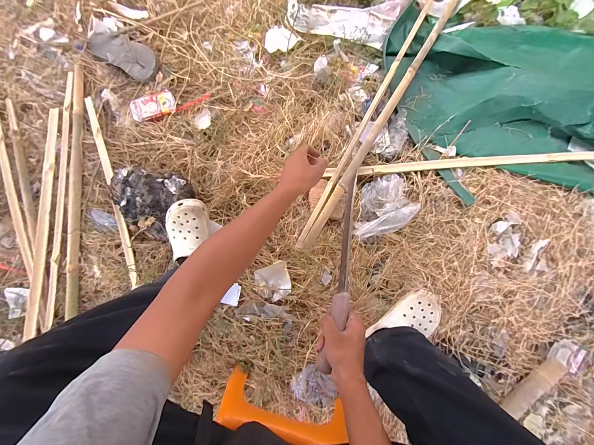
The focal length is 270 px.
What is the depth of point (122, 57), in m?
0.84
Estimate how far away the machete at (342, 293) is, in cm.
53.1
